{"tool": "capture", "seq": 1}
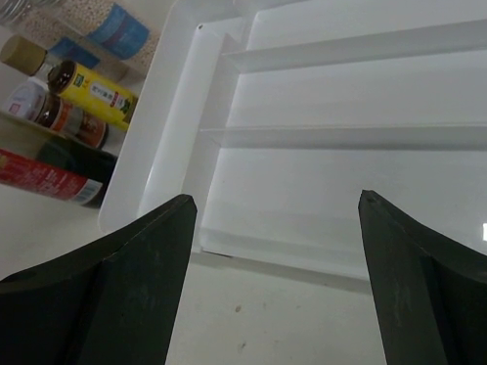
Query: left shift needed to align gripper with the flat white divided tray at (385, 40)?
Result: nope
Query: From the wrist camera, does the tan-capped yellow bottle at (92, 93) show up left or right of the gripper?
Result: left
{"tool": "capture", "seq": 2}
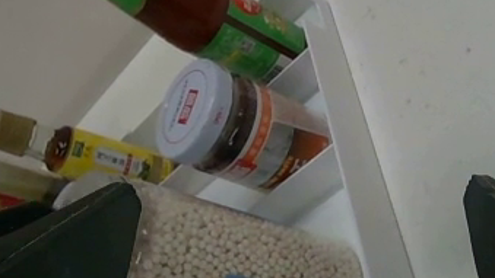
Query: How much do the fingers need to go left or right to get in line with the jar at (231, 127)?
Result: 42 millimetres to the left
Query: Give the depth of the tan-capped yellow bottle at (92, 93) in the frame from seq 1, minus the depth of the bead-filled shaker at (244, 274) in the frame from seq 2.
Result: 126 millimetres
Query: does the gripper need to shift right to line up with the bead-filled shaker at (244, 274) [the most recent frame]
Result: nope
